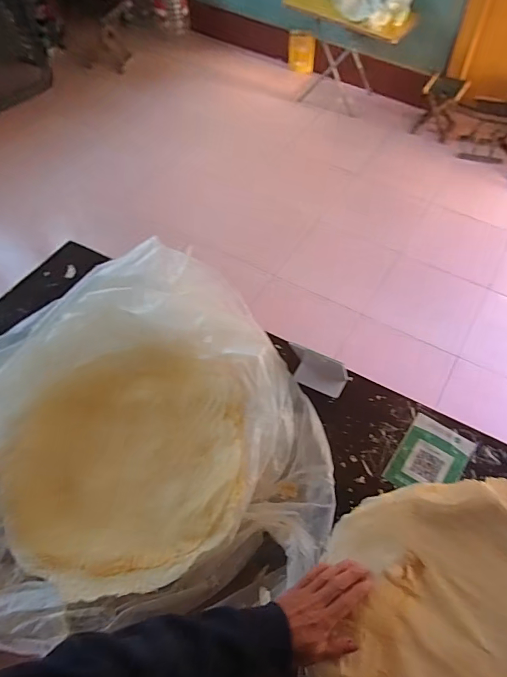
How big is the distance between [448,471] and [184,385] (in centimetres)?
56.3

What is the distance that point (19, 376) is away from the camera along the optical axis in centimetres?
82.8

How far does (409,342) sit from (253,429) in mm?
1390

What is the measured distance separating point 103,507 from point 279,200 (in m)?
2.025

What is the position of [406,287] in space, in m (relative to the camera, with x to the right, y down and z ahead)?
(0.751, -0.241, 1.996)

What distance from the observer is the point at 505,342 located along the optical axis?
5.933 ft

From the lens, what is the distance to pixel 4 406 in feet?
2.682

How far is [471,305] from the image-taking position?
188.6cm

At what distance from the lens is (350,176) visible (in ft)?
8.560

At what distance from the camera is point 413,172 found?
264.7cm

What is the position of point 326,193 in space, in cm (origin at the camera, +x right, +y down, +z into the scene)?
(44.7, -82.6, 257.3)

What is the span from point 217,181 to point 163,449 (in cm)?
195.7

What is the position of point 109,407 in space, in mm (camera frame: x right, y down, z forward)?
(-278, 141, 836)

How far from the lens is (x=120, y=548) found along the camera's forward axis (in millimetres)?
684

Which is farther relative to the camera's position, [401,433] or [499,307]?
[499,307]

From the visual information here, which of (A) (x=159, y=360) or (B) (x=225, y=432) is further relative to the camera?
(A) (x=159, y=360)

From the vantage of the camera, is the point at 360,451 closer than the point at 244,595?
No

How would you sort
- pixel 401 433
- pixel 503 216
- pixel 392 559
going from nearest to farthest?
1. pixel 392 559
2. pixel 401 433
3. pixel 503 216

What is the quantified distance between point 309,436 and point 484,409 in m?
1.246

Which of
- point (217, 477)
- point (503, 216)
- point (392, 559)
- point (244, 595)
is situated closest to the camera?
point (392, 559)

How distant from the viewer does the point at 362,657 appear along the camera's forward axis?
434mm

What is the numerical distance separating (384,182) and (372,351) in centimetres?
121.2

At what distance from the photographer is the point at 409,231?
2.319 metres
